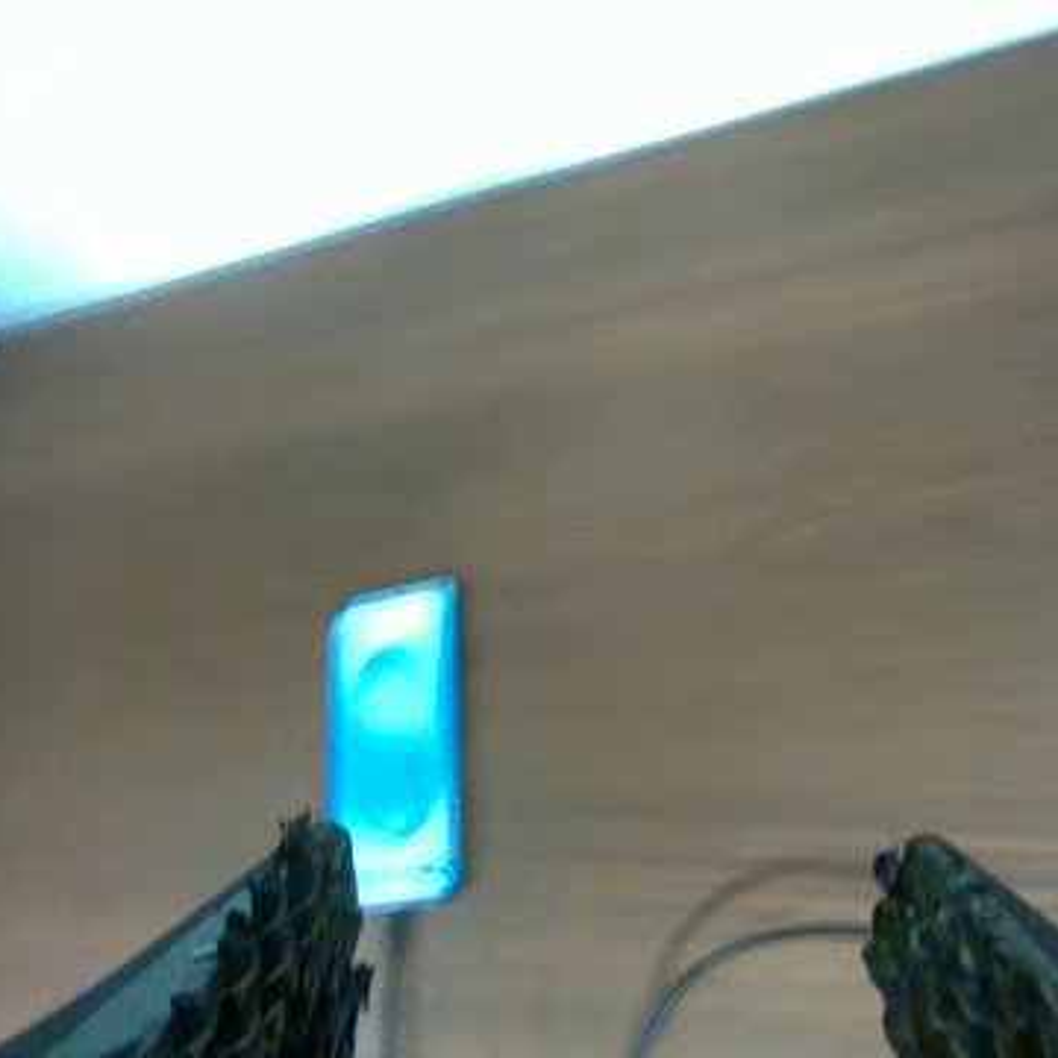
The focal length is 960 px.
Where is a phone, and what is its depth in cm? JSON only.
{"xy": [395, 721], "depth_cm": 49.6}
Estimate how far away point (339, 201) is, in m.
0.617
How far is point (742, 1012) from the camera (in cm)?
40.0
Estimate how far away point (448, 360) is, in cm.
57.3
